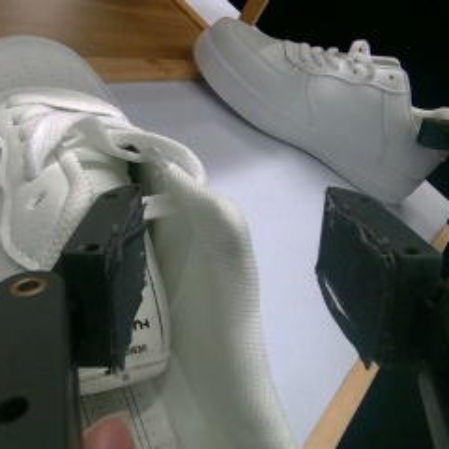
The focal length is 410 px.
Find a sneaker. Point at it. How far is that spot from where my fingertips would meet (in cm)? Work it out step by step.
Where the fingertips would meet: at (225, 207), depth ≈ 10.8 cm
Sneaker: at (322, 98), depth ≈ 37.5 cm
Ahead = object depth − fingertip depth = 37.5 − 10.8 = 26.7 cm
Right of the fingertips ≈ 10.2 cm
Down from the fingertips ≈ -11.3 cm
Total distance = √(ahead² + right² + down²) = √(26.7² + 10.2² + (-11.3)²) = 30.7 cm
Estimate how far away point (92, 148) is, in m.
0.137
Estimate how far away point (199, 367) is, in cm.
14.1
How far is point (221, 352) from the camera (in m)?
0.127
